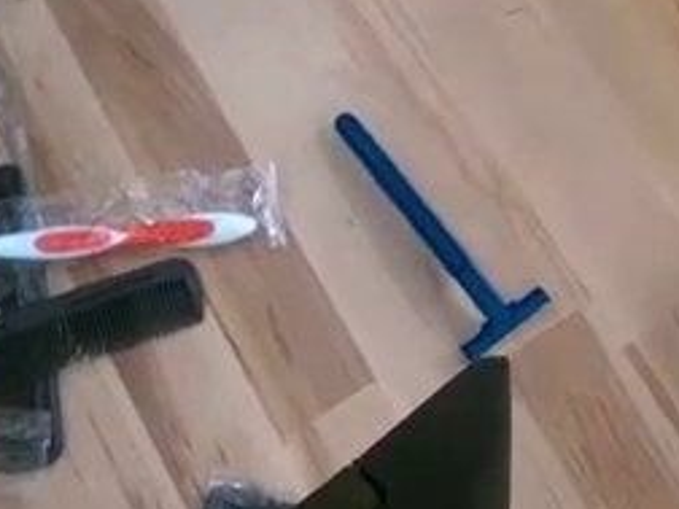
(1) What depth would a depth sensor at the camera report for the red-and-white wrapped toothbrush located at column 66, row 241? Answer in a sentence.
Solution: The z-distance from the camera to the red-and-white wrapped toothbrush located at column 66, row 241 is 38.7 cm.
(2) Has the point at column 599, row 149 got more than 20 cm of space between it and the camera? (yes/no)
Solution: yes
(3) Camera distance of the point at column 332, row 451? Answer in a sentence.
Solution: From the viewpoint of this photo, the point at column 332, row 451 is 34.8 cm away.
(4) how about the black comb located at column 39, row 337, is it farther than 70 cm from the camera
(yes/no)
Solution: no
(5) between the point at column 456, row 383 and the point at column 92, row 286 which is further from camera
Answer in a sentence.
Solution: In terms of distance to the camera, between the point at column 456, row 383 and the point at column 92, row 286 the larger belongs to the point at column 92, row 286.
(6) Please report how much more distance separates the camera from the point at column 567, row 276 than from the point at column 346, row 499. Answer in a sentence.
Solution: The distance from the camera to the point at column 567, row 276 minus the distance to the point at column 346, row 499 comes out to 26.6 cm.
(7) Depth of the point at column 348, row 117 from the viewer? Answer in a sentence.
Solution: In this image, the depth of the point at column 348, row 117 is roughly 36.6 cm.
